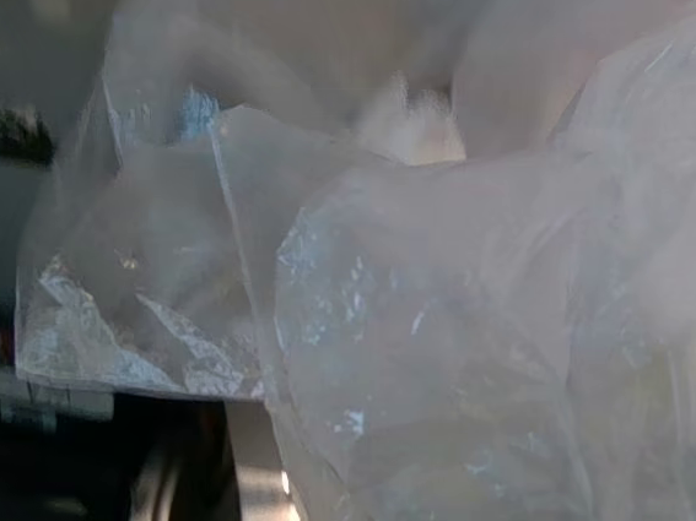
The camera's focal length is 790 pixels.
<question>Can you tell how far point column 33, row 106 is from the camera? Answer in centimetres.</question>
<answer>81.3</answer>
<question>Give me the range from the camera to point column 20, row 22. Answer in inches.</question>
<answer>31.6</answer>
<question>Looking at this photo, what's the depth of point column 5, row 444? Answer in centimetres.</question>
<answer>65.5</answer>
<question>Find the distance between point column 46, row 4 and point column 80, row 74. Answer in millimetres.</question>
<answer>71</answer>
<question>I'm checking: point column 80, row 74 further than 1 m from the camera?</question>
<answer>no</answer>
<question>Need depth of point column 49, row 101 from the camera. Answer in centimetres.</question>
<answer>80.8</answer>
